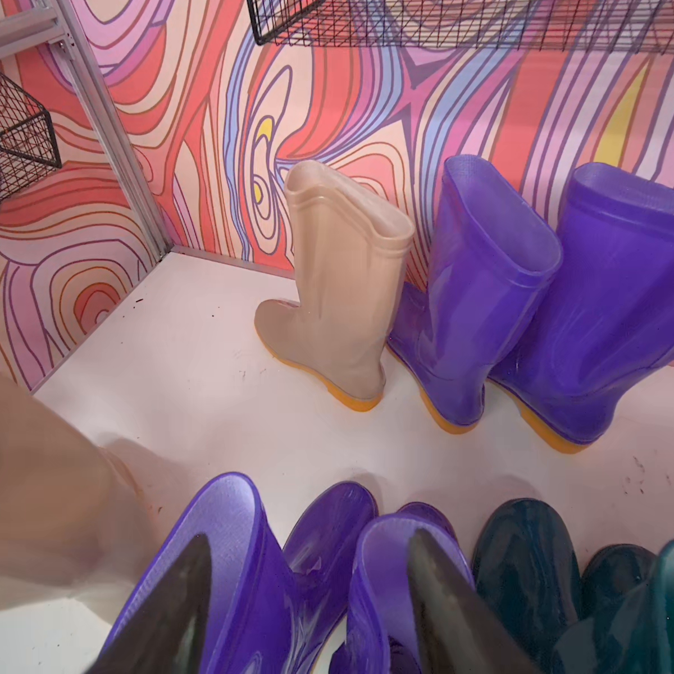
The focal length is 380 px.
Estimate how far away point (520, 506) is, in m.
0.379
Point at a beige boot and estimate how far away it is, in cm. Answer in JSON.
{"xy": [326, 335], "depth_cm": 45.4}
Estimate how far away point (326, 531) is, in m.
0.369
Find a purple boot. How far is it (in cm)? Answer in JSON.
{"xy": [456, 328], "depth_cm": 36.5}
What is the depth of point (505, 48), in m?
0.401
